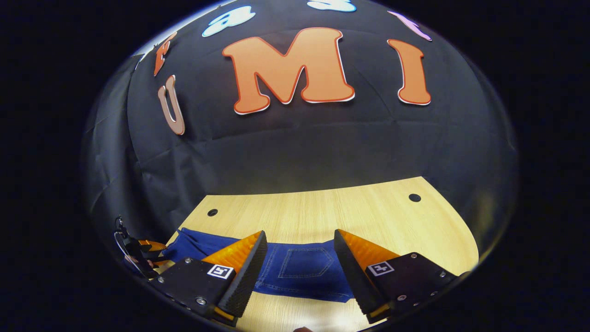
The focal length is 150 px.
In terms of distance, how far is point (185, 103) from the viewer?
37.5 centimetres

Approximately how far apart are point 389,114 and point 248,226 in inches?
24.25

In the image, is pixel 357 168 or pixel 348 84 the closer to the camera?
pixel 348 84

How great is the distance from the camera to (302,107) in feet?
1.25

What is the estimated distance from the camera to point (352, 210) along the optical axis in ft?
1.48

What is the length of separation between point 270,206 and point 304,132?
331 millimetres

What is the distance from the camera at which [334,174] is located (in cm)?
53.1

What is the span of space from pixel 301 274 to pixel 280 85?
54.0 centimetres

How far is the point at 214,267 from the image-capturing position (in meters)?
0.06

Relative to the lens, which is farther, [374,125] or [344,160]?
[344,160]

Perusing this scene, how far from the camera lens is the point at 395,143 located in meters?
0.42

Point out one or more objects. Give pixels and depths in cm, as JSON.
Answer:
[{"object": "back pocket", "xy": [306, 263], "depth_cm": 28.1}, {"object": "wooden table", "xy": [369, 216], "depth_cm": 40.8}]

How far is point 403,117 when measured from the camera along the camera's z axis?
0.35 metres

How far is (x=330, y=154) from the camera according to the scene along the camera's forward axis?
0.47m

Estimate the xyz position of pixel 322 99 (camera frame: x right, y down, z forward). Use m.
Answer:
(0.073, -0.219, 0.362)

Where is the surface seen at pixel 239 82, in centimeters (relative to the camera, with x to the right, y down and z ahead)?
(-16.4, -29.0, 33.8)

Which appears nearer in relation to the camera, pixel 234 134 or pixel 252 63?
pixel 252 63

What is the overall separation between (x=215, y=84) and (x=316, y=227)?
1.966 ft
